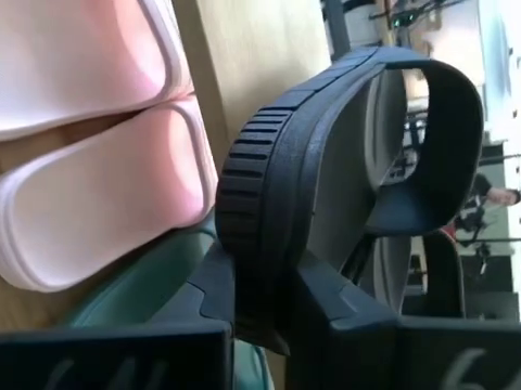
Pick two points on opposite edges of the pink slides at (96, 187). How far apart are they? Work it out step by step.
Actual size ~ 7.9 cm
Edge pixels: (75, 143), (127, 251)
Size in pixels = sqrt((127 - 75)**2 + (251 - 143)**2) = 120 px
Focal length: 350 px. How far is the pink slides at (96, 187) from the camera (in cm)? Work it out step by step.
Distance = focal length * actual size / size in pixels = 350 * 7.9 / 120 = 23.0 cm
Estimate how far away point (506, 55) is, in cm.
317.6
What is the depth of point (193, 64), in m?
0.137
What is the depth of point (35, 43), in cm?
20.2
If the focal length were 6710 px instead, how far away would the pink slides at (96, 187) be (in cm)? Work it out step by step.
Distance = focal length * actual size / size in pixels = 6710 * 7.9 / 120 = 441.7 cm
